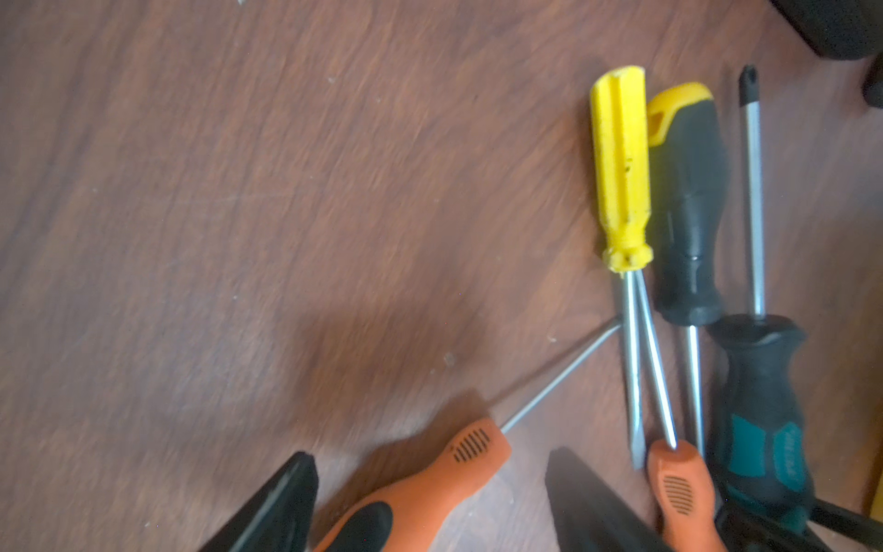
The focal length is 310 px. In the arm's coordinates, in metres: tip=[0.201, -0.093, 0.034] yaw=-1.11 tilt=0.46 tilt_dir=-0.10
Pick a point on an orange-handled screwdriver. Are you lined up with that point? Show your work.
Orange-handled screwdriver: at (393, 522)
Spot straight below the gripper: (418, 414)
Offset right in the picture: about -0.013 m
Offset up in the picture: about -0.024 m
Picture right, in the arm's axes = (cos(yaw), sin(yaw)) = (cos(-1.11), sin(-1.11)) = (0.445, -0.896)
Picture up, in the arm's axes = (-sin(yaw), cos(yaw)) = (0.896, 0.445)
Move = offset right * picture right + offset up * picture up = -0.013 * (0.445, -0.896) + (-0.024) * (0.896, 0.445) = (-0.027, 0.001) m
Goal = tip + move = (0.201, -0.093) + (-0.027, 0.001) = (0.174, -0.092) m
Distance to move = sqrt((-0.027)^2 + 0.001^2) = 0.027 m
Lined up (within 0.02 m)? 0.027 >= 0.02, so no
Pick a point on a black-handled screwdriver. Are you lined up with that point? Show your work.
Black-handled screwdriver: at (688, 152)
Spot straight below the gripper: (418, 414)
Offset right in the picture: about 0.095 m
Offset up in the picture: about 0.093 m
Picture right, in the arm's axes = (cos(yaw), sin(yaw)) = (cos(-1.11), sin(-1.11)) = (0.445, -0.896)
Picture up, in the arm's axes = (-sin(yaw), cos(yaw)) = (0.896, 0.445)
Move = offset right * picture right + offset up * picture up = 0.095 * (0.445, -0.896) + 0.093 * (0.896, 0.445) = (0.126, -0.044) m
Goal = tip + move = (0.201, -0.093) + (0.126, -0.044) = (0.327, -0.137) m
Distance to move = sqrt(0.126^2 + (-0.044)^2) = 0.133 m
Lined up (within 0.02 m)? 0.133 >= 0.02, so no
